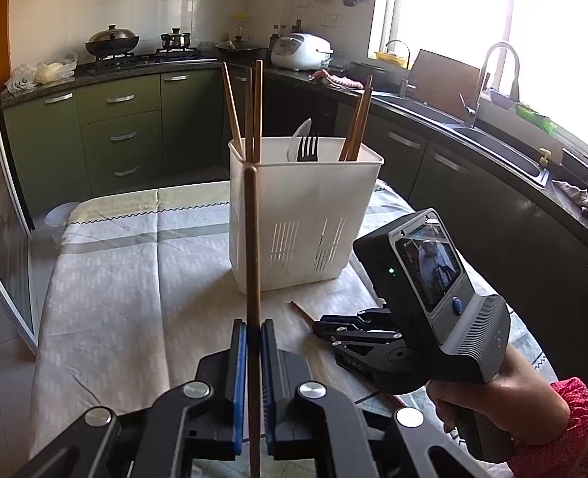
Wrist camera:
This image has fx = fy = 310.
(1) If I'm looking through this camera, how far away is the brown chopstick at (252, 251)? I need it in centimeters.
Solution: 12.3 centimeters
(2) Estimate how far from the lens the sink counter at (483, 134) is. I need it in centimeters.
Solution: 109.0 centimeters
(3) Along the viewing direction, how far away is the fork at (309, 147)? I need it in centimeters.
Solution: 32.2 centimeters
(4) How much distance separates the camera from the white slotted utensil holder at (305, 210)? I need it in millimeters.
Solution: 294 millimeters
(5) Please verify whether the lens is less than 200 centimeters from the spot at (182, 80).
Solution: yes
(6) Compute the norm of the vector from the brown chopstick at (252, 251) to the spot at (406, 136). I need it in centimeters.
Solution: 100.6 centimeters
